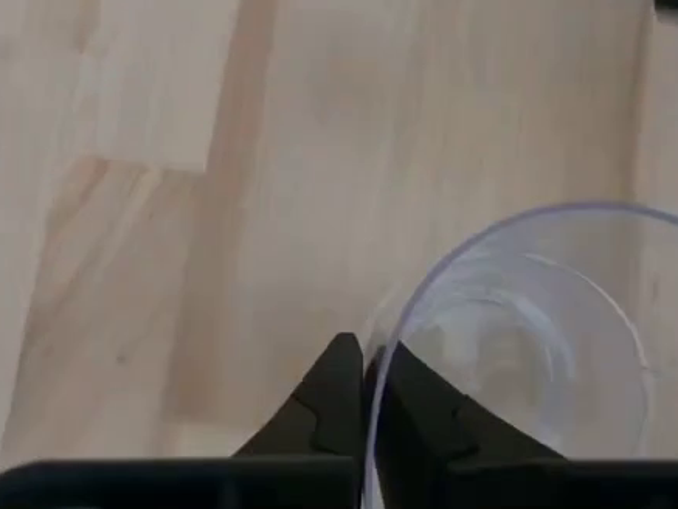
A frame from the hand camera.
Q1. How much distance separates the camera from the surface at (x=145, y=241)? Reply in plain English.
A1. From the viewpoint of this photo, the surface at (x=145, y=241) is 15.7 cm away.

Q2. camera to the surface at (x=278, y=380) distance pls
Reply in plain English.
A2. The scene depth at the surface at (x=278, y=380) is 15.3 cm.

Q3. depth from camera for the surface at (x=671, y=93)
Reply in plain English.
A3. The distance from the camera to the surface at (x=671, y=93) is 17.2 cm.

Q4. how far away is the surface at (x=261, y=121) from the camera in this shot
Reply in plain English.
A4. In this image, the depth of the surface at (x=261, y=121) is roughly 16.4 cm.

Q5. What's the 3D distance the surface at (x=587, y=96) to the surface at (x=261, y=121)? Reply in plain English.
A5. The actual distance between the surface at (x=587, y=96) and the surface at (x=261, y=121) is close to 10.8 cm.

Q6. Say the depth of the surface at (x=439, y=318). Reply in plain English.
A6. The camera is separated from the surface at (x=439, y=318) by 15.9 cm.

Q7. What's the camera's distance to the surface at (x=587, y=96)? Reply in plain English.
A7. The camera's distance to the surface at (x=587, y=96) comes out to 17.1 cm.

